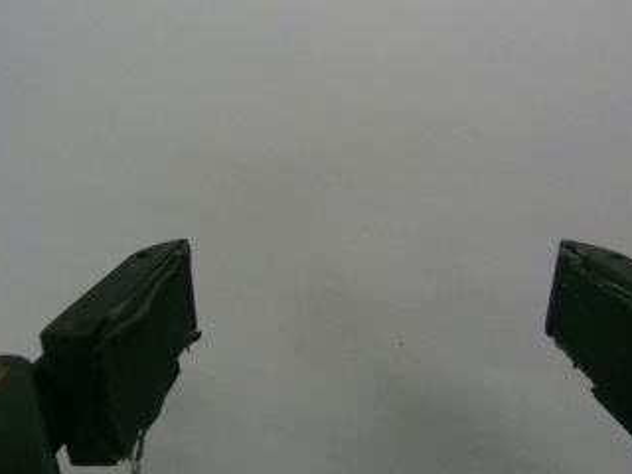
<question>please estimate depth for pixel (95, 423)
Answer in millimetres. Leave out the unit.</question>
<answer>65</answer>
<question>i need the depth for pixel (561, 228)
Answer in millimetres. Leave out the unit.</question>
<answer>167</answer>
<question>Verify: pixel (123, 139) has smaller depth from the camera than pixel (577, 281).</question>
<answer>No.</answer>
<question>Does pixel (153, 263) appear deeper in the image than pixel (147, 445)?</question>
<answer>No.</answer>
